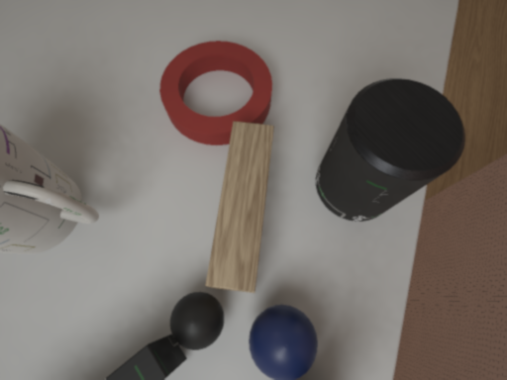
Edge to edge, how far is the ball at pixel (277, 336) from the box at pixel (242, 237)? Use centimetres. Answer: 1.4 cm
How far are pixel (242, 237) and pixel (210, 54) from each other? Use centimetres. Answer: 20.1 cm
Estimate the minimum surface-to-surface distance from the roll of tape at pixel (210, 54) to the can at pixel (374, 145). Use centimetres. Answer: 7.3 cm
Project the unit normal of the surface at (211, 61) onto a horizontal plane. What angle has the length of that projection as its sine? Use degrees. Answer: 90°
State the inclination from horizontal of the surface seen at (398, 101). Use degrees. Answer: 0°
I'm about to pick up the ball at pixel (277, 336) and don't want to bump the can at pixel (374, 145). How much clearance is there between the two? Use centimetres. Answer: 8.9 cm
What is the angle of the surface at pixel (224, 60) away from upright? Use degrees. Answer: 0°
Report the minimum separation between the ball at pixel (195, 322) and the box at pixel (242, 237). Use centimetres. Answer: 0.5 cm
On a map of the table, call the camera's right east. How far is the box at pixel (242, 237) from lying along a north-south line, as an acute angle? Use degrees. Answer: 7°
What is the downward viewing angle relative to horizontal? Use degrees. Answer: 70°
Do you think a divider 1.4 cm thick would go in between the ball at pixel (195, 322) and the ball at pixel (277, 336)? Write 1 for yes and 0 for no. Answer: 1
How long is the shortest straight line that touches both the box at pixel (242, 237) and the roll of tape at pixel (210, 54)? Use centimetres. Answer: 0.5 cm
